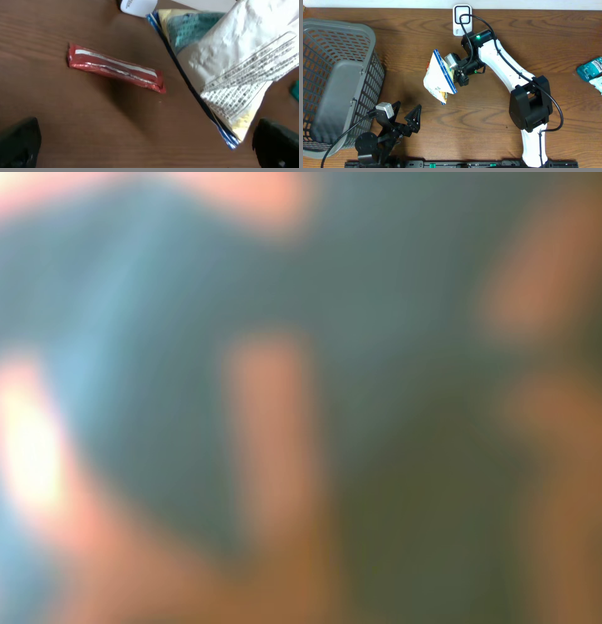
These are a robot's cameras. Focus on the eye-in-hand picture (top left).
Say whether the arm needs to shift left or right to align with the red foil-wrapped bar at 116,67.
left
Does the TCP fall short of the red foil-wrapped bar at 116,67 after 10 cm along its heading?
yes
